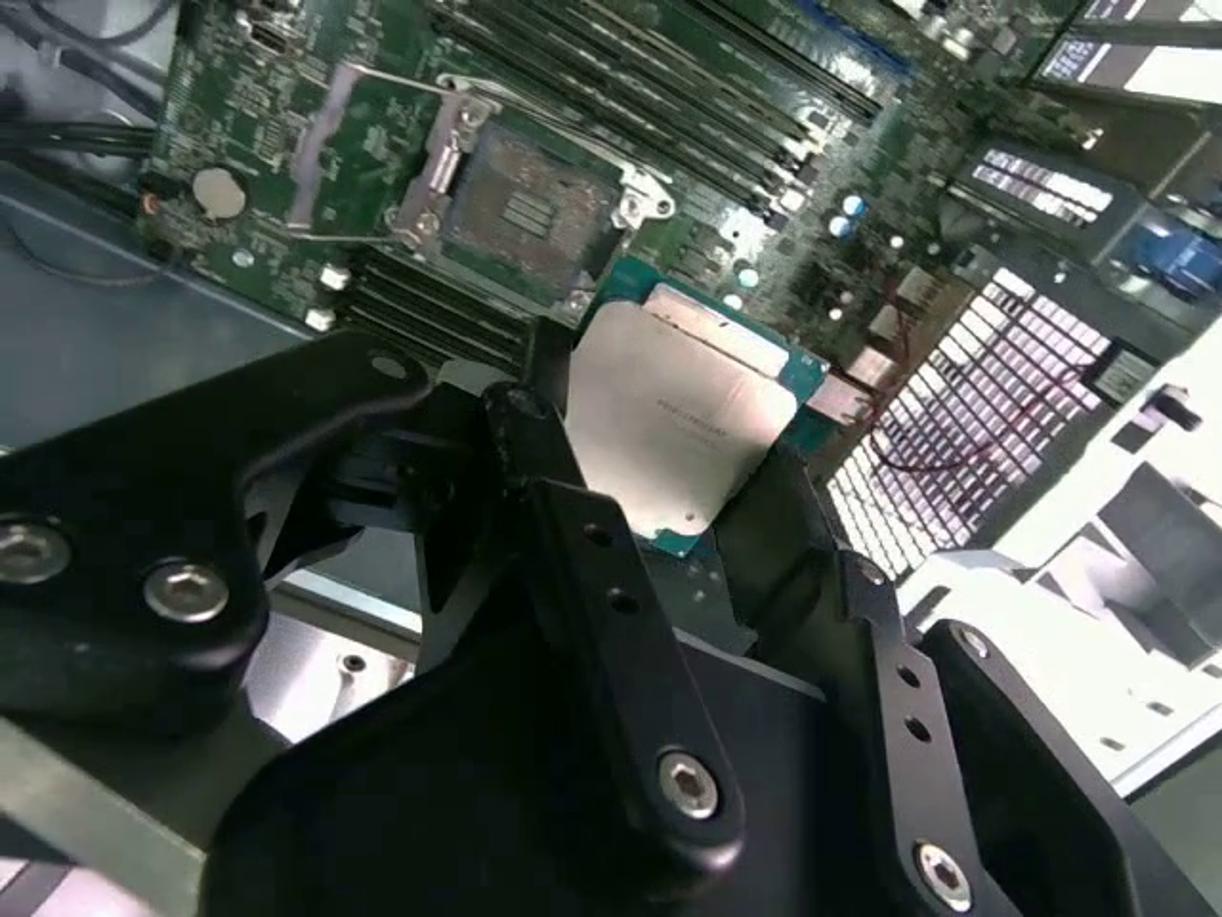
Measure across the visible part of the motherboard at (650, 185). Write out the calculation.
True size ≈ 31.7 cm
Edge pixels: (142, 185), (944, 185)
Apparent size = 944 - 142 = 802 px
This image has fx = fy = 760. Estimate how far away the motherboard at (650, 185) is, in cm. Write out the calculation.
Distance = focal length × true size / apparent size = 760 × 31.7 / 802 = 30.0 cm
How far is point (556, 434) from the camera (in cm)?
10.9
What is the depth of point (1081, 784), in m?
0.090
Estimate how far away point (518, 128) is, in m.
0.291
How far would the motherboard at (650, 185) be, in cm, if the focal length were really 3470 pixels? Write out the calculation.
Distance = focal length × true size / apparent size = 3470 × 31.7 / 802 = 137.2 cm
